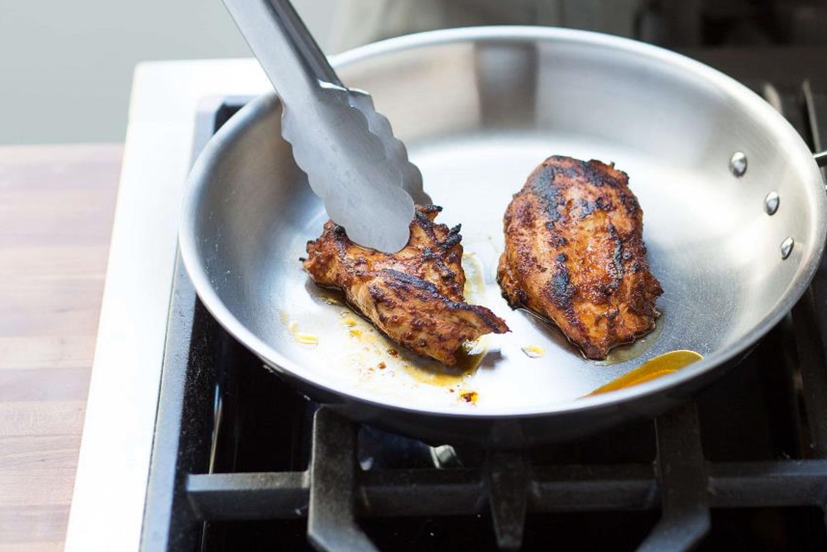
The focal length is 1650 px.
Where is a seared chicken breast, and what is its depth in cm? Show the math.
Location: (405, 285)
Opposite edges: (309, 241), (503, 332)
Size in pixels = sqrt((503 - 309)^2 + (332 - 241)^2) = 214 px
Real size: about 9.6 cm
Depth = focal length * real size / size in pixels = 1650 * 9.6 / 214 = 74.0 cm
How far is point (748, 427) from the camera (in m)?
0.757
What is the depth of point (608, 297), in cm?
73.8
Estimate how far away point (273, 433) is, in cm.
75.1
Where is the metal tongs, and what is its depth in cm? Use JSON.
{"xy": [307, 84], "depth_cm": 76.8}
